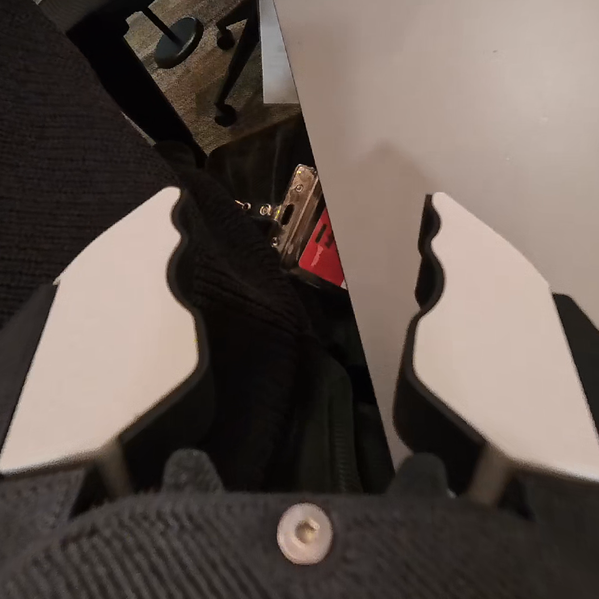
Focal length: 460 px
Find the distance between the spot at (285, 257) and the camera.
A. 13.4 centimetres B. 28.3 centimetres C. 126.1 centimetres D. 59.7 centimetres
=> B
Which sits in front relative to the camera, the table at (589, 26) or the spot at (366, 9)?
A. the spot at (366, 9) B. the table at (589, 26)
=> B
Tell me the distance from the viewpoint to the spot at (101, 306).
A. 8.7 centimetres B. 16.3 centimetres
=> A
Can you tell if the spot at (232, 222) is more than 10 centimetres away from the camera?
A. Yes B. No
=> A
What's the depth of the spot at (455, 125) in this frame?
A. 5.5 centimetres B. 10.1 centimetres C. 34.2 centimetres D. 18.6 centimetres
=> D
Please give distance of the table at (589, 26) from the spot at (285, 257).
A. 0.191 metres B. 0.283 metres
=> A
